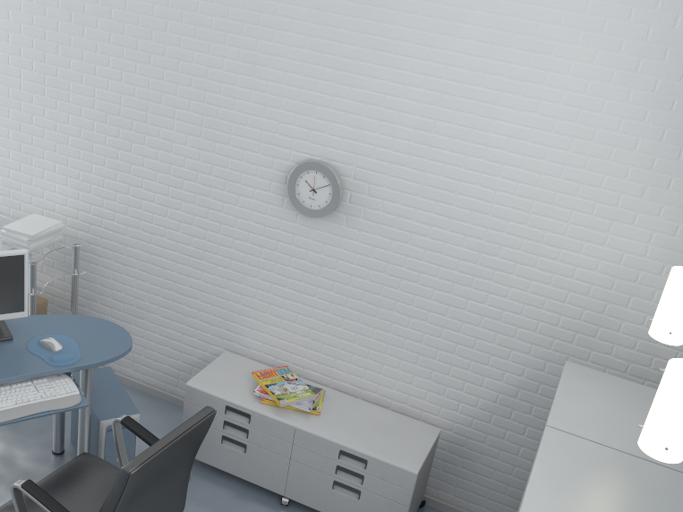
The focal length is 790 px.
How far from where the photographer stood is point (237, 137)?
3.95 meters

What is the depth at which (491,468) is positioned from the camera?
3.97 m

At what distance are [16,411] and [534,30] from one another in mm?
2608

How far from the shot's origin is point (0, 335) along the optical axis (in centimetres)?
351

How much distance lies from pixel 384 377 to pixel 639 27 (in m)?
1.98

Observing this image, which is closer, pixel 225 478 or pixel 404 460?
pixel 404 460

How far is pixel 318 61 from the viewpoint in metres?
3.67

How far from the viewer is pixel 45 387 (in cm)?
331

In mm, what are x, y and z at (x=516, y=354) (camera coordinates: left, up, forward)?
(-814, -463, 3742)

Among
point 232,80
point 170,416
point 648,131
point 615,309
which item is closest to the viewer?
point 648,131

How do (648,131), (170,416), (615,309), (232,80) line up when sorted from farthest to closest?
(170,416), (232,80), (615,309), (648,131)

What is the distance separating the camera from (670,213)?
3310 millimetres

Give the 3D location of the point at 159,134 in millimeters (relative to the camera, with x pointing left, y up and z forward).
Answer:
(946, 631, 4108)

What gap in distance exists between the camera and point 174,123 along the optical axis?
4057 mm

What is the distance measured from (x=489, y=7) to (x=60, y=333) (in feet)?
7.84

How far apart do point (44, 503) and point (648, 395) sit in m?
2.35

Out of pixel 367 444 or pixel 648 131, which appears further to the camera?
pixel 367 444

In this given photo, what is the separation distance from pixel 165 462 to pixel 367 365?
4.92ft

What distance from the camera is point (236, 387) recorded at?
3984mm

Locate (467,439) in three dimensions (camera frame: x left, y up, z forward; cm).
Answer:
(-63, -91, 397)

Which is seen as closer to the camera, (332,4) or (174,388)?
(332,4)

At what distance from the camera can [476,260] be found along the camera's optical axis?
368cm

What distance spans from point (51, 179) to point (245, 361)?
154 centimetres
